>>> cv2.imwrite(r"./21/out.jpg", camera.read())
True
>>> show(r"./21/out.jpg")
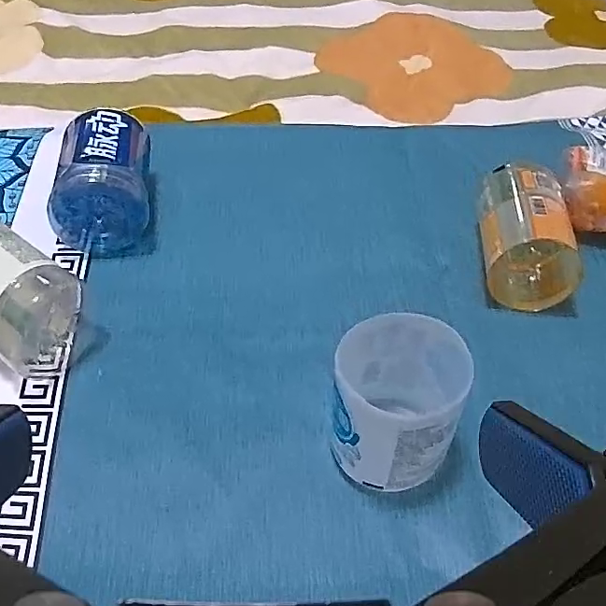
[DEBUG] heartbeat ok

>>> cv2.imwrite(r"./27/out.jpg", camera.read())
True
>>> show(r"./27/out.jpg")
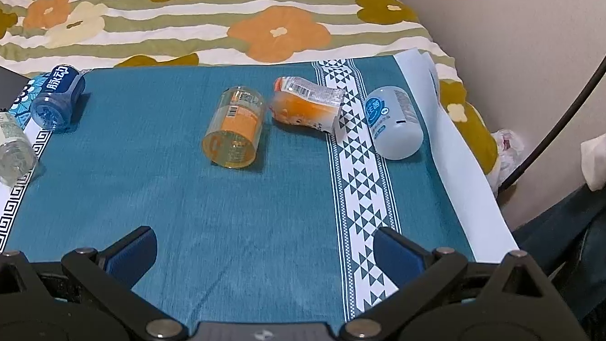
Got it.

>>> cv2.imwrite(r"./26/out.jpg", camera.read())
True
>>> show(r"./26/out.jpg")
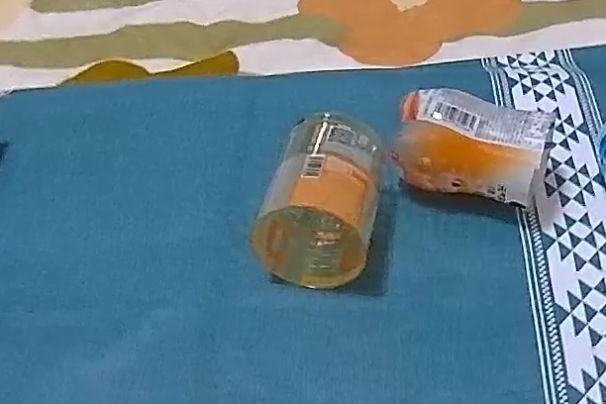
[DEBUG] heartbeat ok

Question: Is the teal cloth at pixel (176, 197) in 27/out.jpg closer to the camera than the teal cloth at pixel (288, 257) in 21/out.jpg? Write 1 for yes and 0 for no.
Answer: 1

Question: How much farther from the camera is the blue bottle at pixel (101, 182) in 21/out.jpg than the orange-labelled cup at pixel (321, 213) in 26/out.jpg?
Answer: 67 mm.

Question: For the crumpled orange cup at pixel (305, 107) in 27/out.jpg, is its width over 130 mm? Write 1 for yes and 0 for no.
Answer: 0

